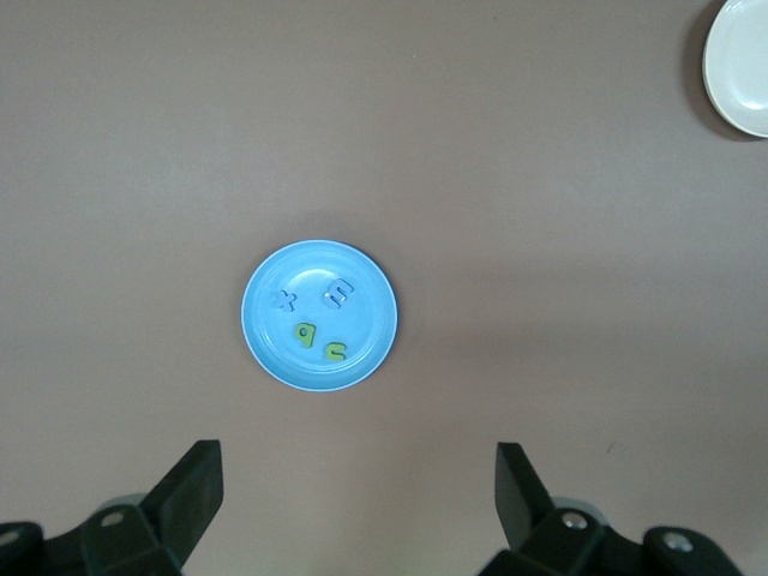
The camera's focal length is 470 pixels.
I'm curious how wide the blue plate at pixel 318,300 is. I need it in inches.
7.8 in

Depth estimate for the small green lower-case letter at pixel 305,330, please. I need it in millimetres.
616 mm

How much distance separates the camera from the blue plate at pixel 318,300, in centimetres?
61.4 cm

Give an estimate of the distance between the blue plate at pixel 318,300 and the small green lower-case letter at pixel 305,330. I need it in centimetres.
4.4 cm

